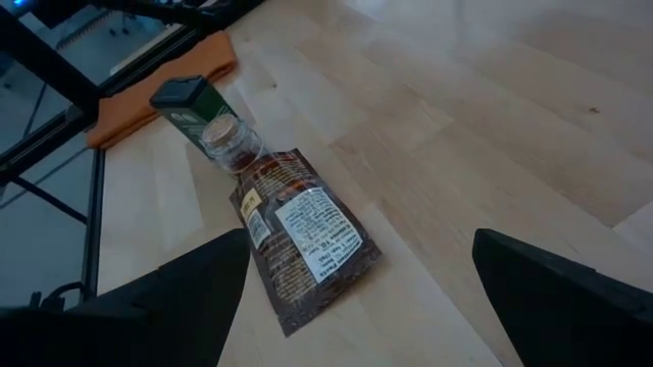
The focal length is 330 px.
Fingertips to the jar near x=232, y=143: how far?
6.9in
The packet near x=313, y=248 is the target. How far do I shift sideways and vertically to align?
left by 0.8in, down by 2.6in
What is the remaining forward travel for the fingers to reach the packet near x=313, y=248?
4.0in
